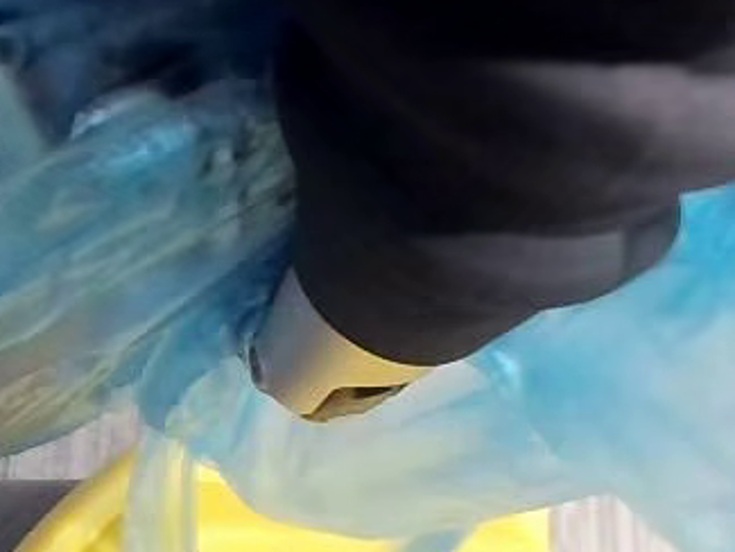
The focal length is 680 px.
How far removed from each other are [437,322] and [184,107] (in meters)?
0.042

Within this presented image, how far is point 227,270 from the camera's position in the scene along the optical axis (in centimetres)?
10.7

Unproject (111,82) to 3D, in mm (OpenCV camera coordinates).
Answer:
(-32, -24, 83)

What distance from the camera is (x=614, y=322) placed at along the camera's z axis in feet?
0.414

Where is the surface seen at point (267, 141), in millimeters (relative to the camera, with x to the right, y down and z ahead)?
(-14, -18, 91)

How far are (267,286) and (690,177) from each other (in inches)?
2.67

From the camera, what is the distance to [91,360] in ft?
0.391

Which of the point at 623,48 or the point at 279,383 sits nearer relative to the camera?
the point at 623,48

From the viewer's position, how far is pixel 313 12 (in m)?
0.058

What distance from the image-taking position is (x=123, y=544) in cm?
20.4

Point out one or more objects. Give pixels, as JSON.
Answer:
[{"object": "film", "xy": [1, 170]}]

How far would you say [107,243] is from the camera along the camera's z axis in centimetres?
9.8

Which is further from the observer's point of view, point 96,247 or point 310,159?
point 96,247

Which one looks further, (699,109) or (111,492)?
(111,492)

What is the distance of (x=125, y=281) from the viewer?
4.12 inches

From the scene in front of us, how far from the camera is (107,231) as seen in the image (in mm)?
96
